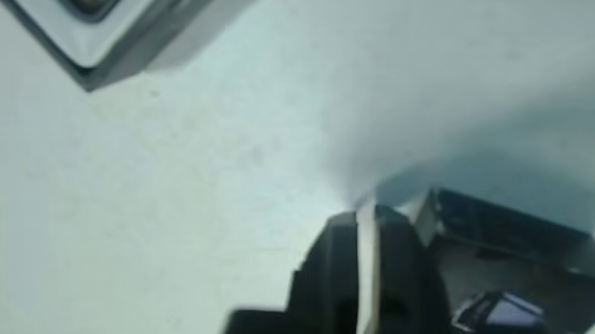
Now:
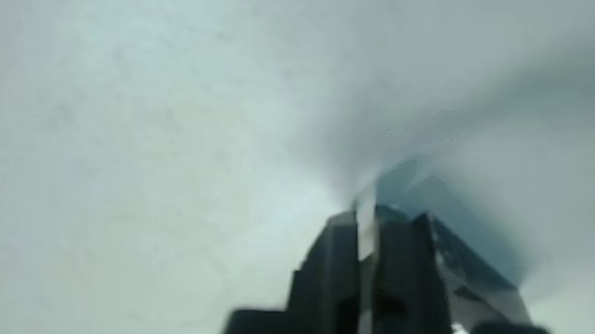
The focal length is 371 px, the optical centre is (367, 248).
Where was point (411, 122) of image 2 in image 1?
[575, 181]
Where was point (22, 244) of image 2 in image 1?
[167, 264]
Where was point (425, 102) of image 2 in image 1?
[594, 164]
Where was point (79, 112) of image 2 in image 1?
[263, 154]
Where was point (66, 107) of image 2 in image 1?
[252, 148]
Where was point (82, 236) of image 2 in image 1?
[227, 261]
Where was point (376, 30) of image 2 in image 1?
[563, 100]
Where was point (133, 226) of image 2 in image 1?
[279, 256]
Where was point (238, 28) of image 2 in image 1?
[433, 92]
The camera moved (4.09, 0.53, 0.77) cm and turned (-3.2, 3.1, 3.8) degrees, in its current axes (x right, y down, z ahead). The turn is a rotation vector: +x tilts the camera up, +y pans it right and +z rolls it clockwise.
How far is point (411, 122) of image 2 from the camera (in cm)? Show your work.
Same point in image 1: (575, 181)
Lens distortion: small
Corrected for the turn = (575, 181) rotated by (3.2, -3.1, -3.8) degrees = (546, 149)
Parallax in x = 546 − 411 = 135 px
Pixels from centre = 546 − 367 = 179 px
Depth = (focal length × move right − pixels from centre × move ahead) ÷ parallax = (371 × 4.09 − 179 × 0.77) ÷ 135 = (1517.39 − 137.83) ÷ 135 = 1379.56 ÷ 135 = 10.2 cm
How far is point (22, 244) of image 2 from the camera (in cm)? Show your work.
Same point in image 1: (167, 264)
Lens distortion: too large to triangulate
Estimated depth ≈ 13.4 cm
